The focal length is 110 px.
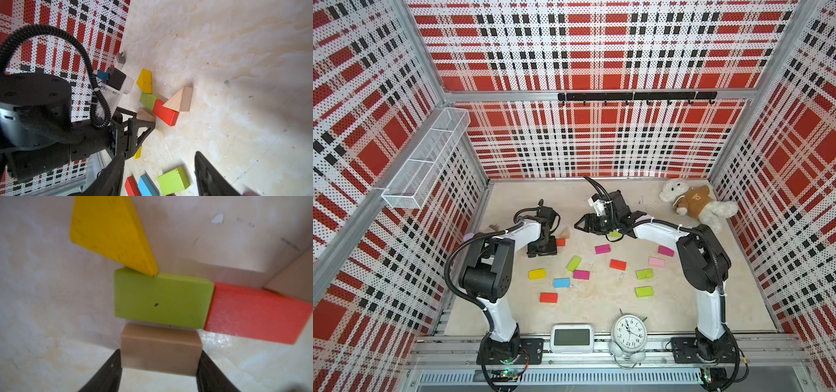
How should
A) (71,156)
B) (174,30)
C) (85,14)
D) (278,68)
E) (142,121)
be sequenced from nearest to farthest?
(278,68), (71,156), (142,121), (174,30), (85,14)

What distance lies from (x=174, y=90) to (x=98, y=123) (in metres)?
0.15

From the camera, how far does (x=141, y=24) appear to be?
350 mm

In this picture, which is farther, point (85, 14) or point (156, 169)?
point (85, 14)

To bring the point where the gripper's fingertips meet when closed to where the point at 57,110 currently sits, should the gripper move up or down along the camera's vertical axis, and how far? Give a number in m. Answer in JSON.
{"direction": "up", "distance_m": 0.037}

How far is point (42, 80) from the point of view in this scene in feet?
0.39

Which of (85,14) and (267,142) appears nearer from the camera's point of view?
(267,142)

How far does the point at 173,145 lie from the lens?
217mm

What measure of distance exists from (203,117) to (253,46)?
111 mm

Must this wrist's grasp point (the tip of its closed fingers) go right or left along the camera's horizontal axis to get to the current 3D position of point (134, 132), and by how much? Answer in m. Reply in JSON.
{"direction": "left", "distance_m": 0.043}

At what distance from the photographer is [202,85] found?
18.5 centimetres

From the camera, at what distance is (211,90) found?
0.17 m

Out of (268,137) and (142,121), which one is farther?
(142,121)

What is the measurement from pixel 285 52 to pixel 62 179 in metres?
0.94

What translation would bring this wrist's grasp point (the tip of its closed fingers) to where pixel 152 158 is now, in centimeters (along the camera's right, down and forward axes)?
(-1.3, 8.5, 16.4)

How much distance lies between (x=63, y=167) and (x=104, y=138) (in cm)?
62.7

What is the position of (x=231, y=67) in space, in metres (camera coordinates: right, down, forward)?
(0.106, -0.039, 0.157)

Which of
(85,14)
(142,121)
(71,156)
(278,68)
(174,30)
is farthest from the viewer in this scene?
(85,14)

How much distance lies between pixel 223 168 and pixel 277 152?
0.06m

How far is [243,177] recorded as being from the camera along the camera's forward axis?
136 mm

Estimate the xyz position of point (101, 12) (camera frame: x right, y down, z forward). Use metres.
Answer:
(-0.231, -0.324, 0.454)

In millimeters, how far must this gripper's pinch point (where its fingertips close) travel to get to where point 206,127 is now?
111

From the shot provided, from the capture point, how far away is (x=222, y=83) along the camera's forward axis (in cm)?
16.3

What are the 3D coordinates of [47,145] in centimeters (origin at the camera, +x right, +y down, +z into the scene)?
(-12.8, 5.3, 12.7)

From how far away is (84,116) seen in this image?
553mm

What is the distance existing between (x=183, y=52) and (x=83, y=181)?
85.9 cm

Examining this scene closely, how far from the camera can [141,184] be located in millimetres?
259
